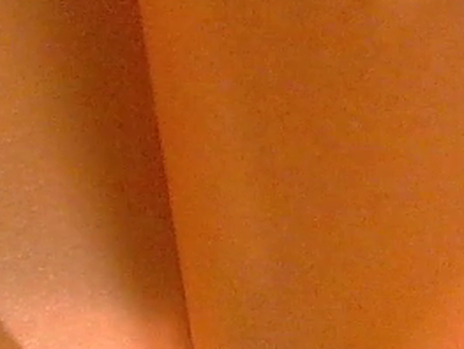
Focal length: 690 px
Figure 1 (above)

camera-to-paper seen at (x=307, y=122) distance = 0.083 m
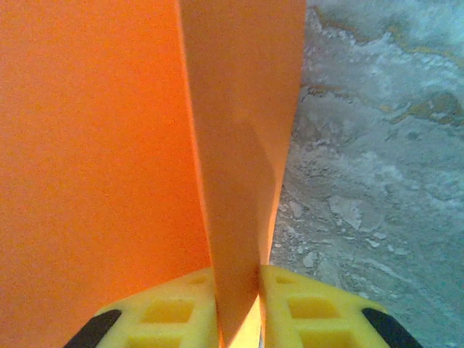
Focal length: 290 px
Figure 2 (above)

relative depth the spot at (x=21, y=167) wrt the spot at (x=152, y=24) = 0.028 m
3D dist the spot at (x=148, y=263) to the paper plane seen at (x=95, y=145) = 0.055 m
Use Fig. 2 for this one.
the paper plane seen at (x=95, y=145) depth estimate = 0.120 m
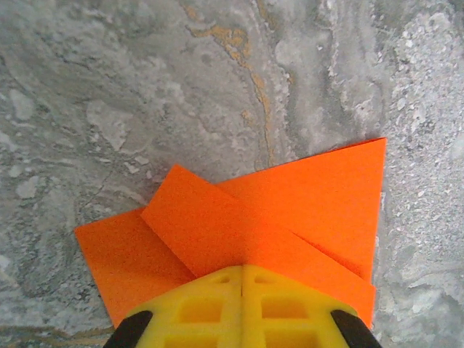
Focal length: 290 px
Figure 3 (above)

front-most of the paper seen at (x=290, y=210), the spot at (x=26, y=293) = the spot at (x=26, y=293)
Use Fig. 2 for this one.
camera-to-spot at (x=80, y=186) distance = 0.125 m
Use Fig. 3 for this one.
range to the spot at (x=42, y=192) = 0.061 m
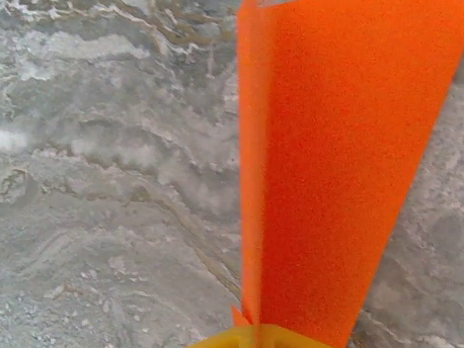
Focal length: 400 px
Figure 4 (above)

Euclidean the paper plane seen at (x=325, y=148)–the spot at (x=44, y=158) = 0.149 m
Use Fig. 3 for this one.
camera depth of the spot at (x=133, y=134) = 0.065 m
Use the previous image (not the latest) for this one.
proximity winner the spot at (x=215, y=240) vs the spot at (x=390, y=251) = the spot at (x=215, y=240)
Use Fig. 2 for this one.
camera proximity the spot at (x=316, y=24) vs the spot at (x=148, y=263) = the spot at (x=316, y=24)
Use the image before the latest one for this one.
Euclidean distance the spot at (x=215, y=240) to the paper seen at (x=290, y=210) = 0.026 m
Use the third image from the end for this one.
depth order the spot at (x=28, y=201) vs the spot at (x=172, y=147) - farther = the spot at (x=28, y=201)
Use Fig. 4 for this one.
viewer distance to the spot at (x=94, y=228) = 0.192 m
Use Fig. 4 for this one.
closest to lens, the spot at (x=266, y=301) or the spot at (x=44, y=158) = the spot at (x=266, y=301)
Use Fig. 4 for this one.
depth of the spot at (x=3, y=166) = 0.227 m
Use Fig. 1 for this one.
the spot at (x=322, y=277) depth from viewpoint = 0.093 m
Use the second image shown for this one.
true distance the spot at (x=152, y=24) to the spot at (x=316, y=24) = 0.060 m
